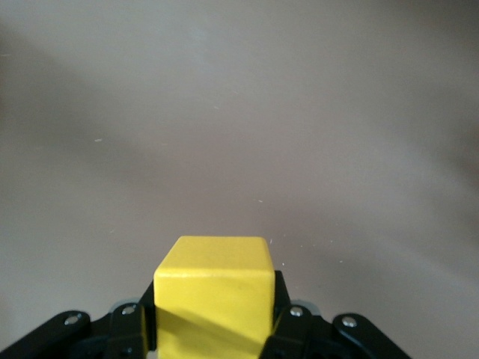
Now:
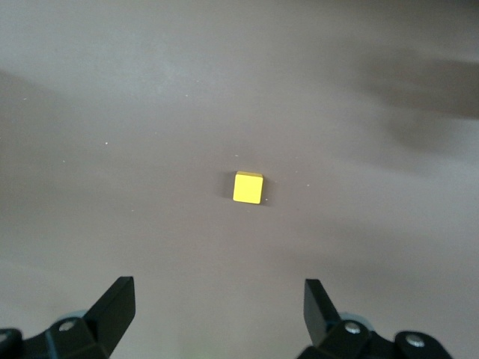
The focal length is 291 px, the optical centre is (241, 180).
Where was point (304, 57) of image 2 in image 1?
[388, 96]
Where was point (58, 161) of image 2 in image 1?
[27, 146]
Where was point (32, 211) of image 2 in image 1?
out of view
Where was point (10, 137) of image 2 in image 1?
out of view
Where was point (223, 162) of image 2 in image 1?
[240, 204]
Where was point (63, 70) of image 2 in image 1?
[58, 28]
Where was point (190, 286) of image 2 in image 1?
hidden
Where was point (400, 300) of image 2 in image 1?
out of view
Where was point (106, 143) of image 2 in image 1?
[95, 139]
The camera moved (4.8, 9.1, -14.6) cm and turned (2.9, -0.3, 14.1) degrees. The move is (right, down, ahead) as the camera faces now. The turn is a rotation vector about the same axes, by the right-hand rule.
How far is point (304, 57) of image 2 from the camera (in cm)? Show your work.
In image 1: (388, 96)
Lens distortion: small
Without the rotation = (388, 96) rotated by (-2.9, 0.3, -14.1) degrees = (365, 79)
Parallax in x = 365 − 304 = 61 px
Pixels from centre = 365 − 241 = 124 px
Depth = (focal length × move right − pixels from centre × move ahead) ÷ parallax = (291 × 4.8 − 124 × (-14.6)) ÷ 61 = (1396.8 − (-1810.4)) ÷ 61 = 3207.2 ÷ 61 = 52.6 cm
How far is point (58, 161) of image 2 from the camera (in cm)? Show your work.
In image 1: (27, 146)
Lens distortion: small
Without the rotation = (27, 146) rotated by (-2.9, 0.3, -14.1) degrees = (29, 213)
Parallax in y = 213 − 161 = 52 px
Pixels from centre = 213 − 180 = 33 px
Depth = (focal length × move down − pixels from centre × move ahead) ÷ parallax = (291 × 9.1 − 33 × (-14.6)) ÷ 52 = (2648.1 − (-481.8)) ÷ 52 = 3129.9 ÷ 52 = 60.2 cm
